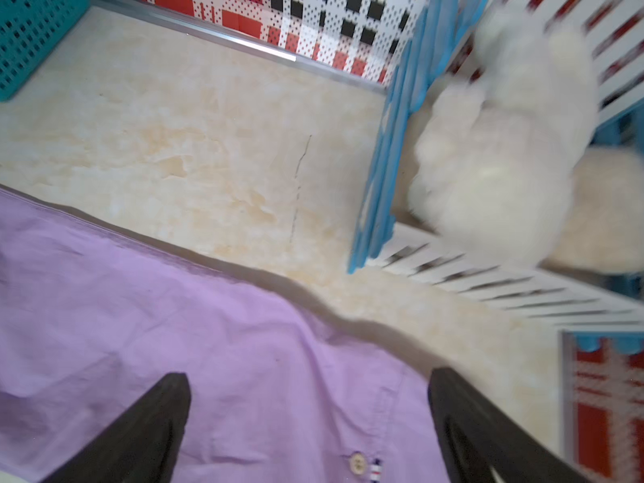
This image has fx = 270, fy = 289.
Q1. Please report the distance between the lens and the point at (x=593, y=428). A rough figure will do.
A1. Roughly 338mm

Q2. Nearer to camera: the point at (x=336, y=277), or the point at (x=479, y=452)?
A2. The point at (x=479, y=452)

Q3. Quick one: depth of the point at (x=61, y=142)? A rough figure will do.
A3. Roughly 325mm

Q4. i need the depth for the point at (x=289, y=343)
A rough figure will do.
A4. Roughly 296mm

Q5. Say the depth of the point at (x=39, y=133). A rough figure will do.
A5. Roughly 323mm

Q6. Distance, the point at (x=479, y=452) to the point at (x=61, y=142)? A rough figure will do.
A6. Roughly 485mm

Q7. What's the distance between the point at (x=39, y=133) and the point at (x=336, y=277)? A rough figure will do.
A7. Roughly 420mm

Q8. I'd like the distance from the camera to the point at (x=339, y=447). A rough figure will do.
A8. Roughly 272mm

